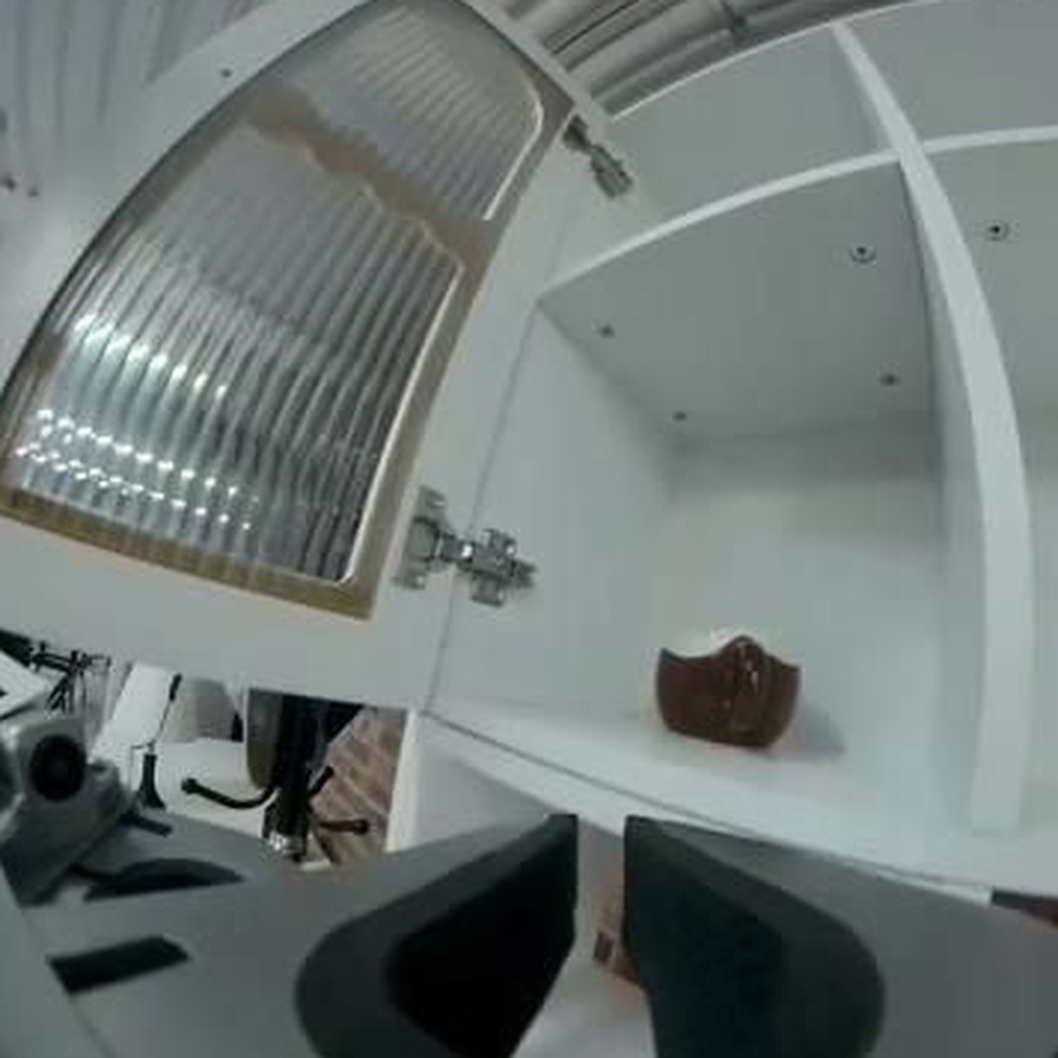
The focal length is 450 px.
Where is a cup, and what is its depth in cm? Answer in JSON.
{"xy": [726, 693], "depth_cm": 26.0}
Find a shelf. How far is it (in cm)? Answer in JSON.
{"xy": [890, 836], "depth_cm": 10.9}
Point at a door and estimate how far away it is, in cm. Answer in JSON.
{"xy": [268, 349], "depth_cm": 18.7}
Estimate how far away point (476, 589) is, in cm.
28.9
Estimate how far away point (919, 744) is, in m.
0.286
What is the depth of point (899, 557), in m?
0.329
